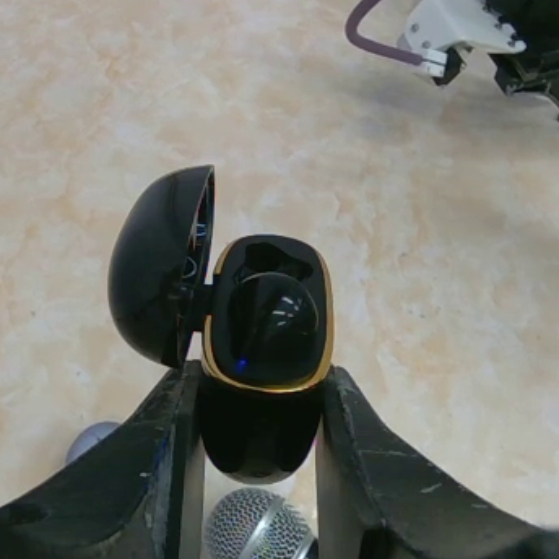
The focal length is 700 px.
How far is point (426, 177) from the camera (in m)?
0.55
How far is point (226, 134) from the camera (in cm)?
56.1
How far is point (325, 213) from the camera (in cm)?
52.5
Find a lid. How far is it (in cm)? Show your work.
Position in the image: (158, 270)
Edge pixels: (113, 256), (206, 268)
Span in the image = √((206 − 113)² + (268 − 256)²) = 94 px
Real span ≈ 1.6 cm
Depth = focal length × real span / span in the image = 700 × 1.6 / 94 = 11.9 cm
